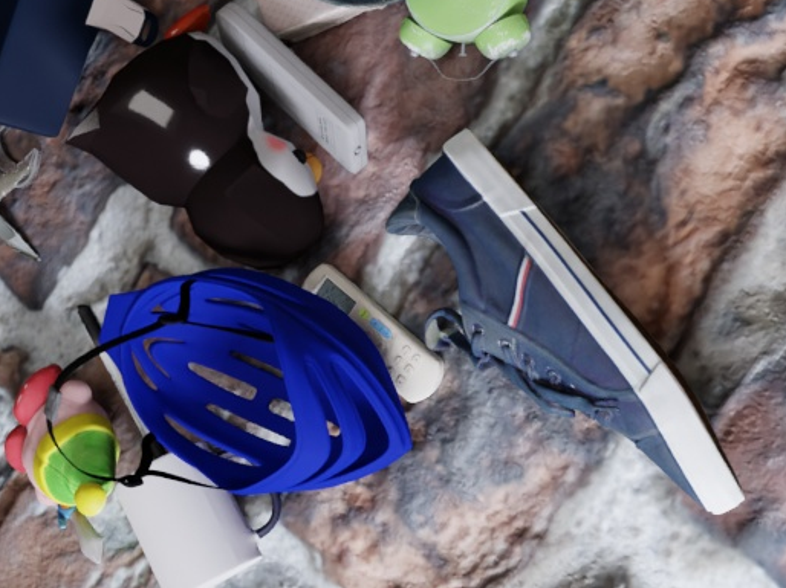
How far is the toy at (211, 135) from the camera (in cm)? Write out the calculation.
Edges: (111, 77), (324, 235)
Actual size parallel to the image plane ≈ 19.5 cm
Size in the image = √((324 - 111)² + (235 - 77)²) = 265 px
Focal length ≈ 1400 px
Distance from the camera = focal length · actual size / size in the image = 1400 · 19.5 / 265 = 103.0 cm
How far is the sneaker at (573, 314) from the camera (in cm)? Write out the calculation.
Edges: (421, 173), (719, 514)
Actual size parallel to the image plane ≈ 29.6 cm
Size in the image = √((719 - 421)² + (514 - 173)²) = 453 px
Distance from the camera = focal length · actual size / size in the image = 1400 · 29.6 / 453 = 91.5 cm
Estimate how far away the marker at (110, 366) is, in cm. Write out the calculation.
Edges: (83, 303), (149, 434)
Actual size parallel to the image plane ≈ 11.9 cm
Size in the image = √((149 - 83)² + (434 - 303)²) = 147 px
Distance from the camera = focal length · actual size / size in the image = 1400 · 11.9 / 147 = 113.3 cm
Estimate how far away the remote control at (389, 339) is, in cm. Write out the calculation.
Edges: (319, 264), (434, 393)
Actual size parallel to the image plane ≈ 12.6 cm
Size in the image = √((434 - 319)² + (393 - 264)²) = 173 px
Distance from the camera = focal length · actual size / size in the image = 1400 · 12.6 / 173 = 102.0 cm
